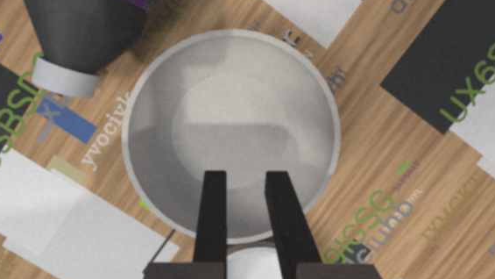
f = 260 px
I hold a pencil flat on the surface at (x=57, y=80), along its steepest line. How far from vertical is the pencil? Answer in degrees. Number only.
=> 77
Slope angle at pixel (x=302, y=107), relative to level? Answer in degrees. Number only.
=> 44
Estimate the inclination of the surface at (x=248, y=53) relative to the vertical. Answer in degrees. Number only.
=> 41
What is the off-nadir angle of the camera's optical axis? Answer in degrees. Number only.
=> 14
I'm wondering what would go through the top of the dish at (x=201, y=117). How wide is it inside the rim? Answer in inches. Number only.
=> 4.7
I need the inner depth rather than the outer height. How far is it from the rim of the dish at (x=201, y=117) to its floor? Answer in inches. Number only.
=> 1.1
